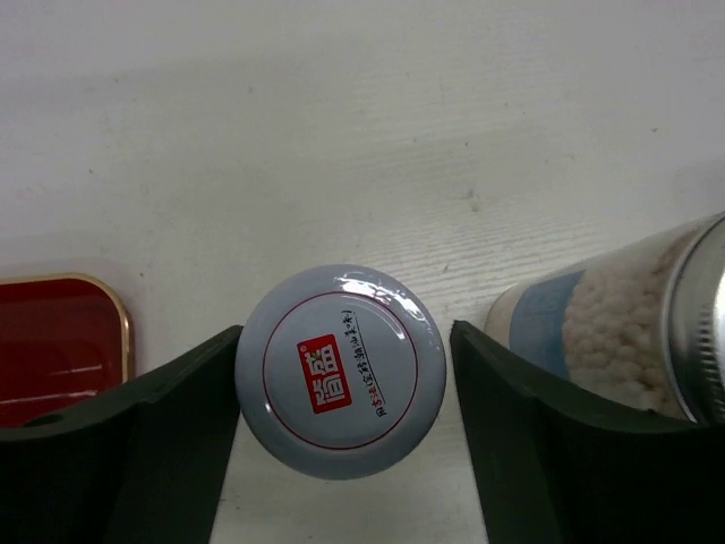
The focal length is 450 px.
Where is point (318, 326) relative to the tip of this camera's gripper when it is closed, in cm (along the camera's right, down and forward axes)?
(-0.8, -0.5, -2.3)

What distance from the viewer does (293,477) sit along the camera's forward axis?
0.214 metres

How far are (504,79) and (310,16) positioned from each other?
0.376 ft

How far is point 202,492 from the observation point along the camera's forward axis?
10.8 cm

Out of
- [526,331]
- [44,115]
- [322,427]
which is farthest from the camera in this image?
[44,115]

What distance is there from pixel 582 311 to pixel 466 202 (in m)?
0.123

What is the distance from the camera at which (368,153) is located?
238 millimetres

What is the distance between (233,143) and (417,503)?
0.206 metres

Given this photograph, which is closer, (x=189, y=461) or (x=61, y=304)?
(x=189, y=461)

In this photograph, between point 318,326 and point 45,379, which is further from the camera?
point 45,379

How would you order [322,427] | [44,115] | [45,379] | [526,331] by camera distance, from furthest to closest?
[44,115], [45,379], [526,331], [322,427]

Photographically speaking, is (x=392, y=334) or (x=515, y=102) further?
(x=515, y=102)

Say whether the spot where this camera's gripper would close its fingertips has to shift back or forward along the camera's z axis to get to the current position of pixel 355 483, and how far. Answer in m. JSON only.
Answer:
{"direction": "forward", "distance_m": 0.064}

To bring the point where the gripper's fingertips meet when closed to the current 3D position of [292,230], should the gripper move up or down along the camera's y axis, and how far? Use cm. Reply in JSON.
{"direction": "up", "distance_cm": 4.3}

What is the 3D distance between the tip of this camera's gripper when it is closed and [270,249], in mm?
98

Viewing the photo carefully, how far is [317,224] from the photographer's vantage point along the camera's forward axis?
23.3 cm

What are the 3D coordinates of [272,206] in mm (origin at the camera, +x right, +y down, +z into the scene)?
(-48, -36, 234)

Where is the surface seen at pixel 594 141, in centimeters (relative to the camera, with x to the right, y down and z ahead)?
(12.3, -7.2, 23.7)

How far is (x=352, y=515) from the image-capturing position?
0.211 metres

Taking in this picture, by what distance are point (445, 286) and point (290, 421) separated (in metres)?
0.127

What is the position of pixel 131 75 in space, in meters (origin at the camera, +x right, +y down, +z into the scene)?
(-0.130, -0.112, 0.247)

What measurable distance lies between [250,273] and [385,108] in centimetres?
11.5

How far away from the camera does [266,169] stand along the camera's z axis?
23.7 cm

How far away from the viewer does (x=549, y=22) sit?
0.814ft

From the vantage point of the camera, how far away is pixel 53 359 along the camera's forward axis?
0.732ft

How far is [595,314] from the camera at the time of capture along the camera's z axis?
11.3 cm

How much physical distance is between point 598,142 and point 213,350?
0.733ft
